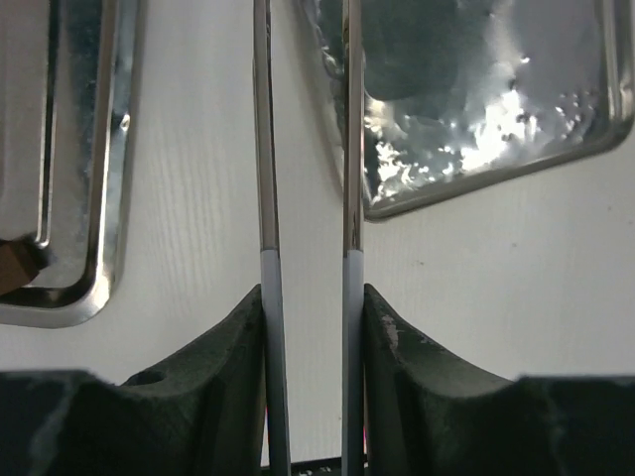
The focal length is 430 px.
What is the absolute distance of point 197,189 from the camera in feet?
0.80

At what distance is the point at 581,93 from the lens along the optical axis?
0.26 meters

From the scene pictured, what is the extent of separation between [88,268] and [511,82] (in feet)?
0.88

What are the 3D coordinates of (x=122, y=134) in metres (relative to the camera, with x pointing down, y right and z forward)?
(-0.055, -0.103, 0.226)

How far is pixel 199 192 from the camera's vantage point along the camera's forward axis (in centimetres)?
24.6

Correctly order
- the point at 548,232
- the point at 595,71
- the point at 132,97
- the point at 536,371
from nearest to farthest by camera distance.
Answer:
the point at 132,97, the point at 595,71, the point at 548,232, the point at 536,371

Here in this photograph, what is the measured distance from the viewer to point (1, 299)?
239mm

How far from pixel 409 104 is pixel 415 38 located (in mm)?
35

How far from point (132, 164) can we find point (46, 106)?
50 millimetres

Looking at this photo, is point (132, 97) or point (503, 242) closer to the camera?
point (132, 97)

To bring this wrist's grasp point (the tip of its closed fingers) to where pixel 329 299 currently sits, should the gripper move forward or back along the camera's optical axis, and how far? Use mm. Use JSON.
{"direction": "forward", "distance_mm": 124}

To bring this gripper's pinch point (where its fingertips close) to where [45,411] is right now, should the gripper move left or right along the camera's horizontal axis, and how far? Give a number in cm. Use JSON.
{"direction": "left", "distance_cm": 2.0}

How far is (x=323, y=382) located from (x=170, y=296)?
116 millimetres

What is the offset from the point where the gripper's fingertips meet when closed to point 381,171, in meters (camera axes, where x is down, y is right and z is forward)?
(-0.058, 0.038, 0.102)

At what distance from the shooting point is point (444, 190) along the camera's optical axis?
0.26 metres

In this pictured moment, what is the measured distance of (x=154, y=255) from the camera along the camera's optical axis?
252 millimetres

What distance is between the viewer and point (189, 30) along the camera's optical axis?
223mm

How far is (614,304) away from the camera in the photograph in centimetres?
30.3

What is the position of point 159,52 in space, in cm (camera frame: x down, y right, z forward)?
(-9.7, -8.3, 22.4)

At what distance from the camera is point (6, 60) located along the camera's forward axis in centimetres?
21.6

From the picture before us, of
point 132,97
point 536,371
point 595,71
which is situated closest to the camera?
point 132,97

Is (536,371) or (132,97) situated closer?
(132,97)

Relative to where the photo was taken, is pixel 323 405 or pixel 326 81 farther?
pixel 323 405

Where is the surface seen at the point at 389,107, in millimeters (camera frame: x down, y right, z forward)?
(-74, 41, 243)

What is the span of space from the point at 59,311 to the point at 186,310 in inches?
2.73

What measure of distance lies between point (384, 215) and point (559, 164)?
0.12m

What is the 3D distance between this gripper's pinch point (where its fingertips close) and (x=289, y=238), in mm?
113
